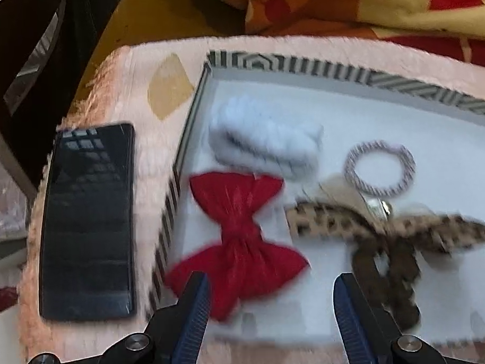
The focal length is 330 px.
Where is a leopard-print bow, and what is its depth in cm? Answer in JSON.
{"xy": [387, 229], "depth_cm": 21.4}
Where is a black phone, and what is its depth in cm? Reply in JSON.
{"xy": [89, 223], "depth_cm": 20.9}
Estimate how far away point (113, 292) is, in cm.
19.2
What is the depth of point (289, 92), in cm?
28.5
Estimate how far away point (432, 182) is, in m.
0.259
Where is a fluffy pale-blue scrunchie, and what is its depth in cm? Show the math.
Position in the image: (267, 144)
Edge pixels: (208, 125), (321, 150)
Size in the image = sqrt((321 - 208)^2 + (150 - 125)^2) = 116 px
True size: about 8.1 cm
Depth = focal length * true size / size in the image = 330 * 8.1 / 116 = 23.0 cm
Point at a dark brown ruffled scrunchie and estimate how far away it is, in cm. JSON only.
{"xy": [387, 277], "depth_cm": 19.4}
